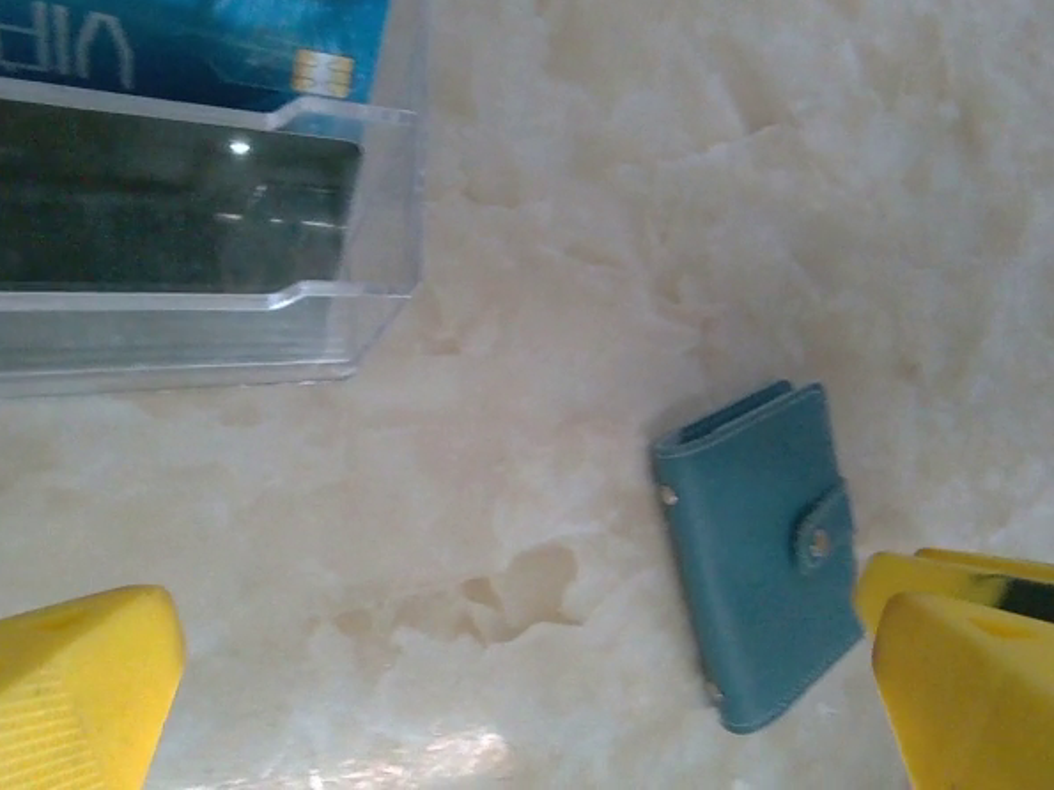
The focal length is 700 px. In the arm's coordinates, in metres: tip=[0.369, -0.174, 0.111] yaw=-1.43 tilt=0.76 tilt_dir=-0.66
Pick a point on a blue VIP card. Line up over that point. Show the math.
Blue VIP card: pixel (179, 20)
Going straight down, the gripper lands at: (310, 520)
Offset right in the image ≈ -0.038 m
Offset up in the image ≈ 0.095 m
Image right, in the arm's axes = (cos(yaw), sin(yaw)) = (cos(-1.43), sin(-1.43)) = (0.140, -0.990)
Image up, in the arm's axes = (-sin(yaw), cos(yaw)) = (0.990, 0.140)
Move = offset right * image right + offset up * image up = -0.038 * (0.140, -0.990) + 0.095 * (0.990, 0.140) = (0.089, 0.051) m
Target = tip + move = (0.369, -0.174) + (0.089, 0.051) = (0.458, -0.123) m
Distance to move = sqrt(0.089^2 + 0.051^2) = 0.103 m
Lined up before moving (within 0.02 m)? 0.103 >= 0.02, so no
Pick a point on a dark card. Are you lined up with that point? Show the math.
Dark card: pixel (144, 197)
Going straight down, the gripper lands at: (310, 520)
Offset right in the image ≈ -0.042 m
Offset up in the image ≈ 0.066 m
Image right, in the arm's axes = (cos(yaw), sin(yaw)) = (cos(-1.43), sin(-1.43)) = (0.140, -0.990)
Image up, in the arm's axes = (-sin(yaw), cos(yaw)) = (0.990, 0.140)
Move = offset right * image right + offset up * image up = -0.042 * (0.140, -0.990) + 0.066 * (0.990, 0.140) = (0.059, 0.051) m
Target = tip + move = (0.369, -0.174) + (0.059, 0.051) = (0.428, -0.123) m
Distance to move = sqrt(0.059^2 + 0.051^2) = 0.078 m
Lined up (within 0.02 m)? 0.078 >= 0.02, so no
